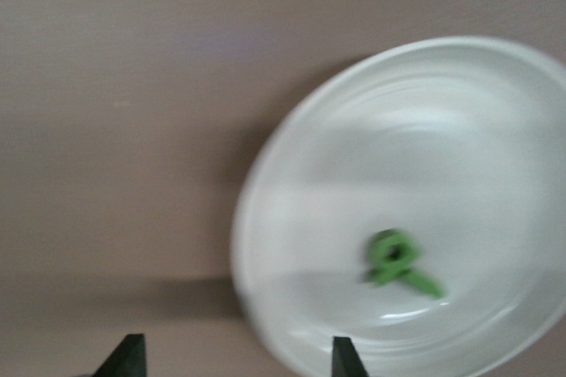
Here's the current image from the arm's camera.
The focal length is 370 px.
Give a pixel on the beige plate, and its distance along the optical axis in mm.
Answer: (415, 156), 195 millimeters
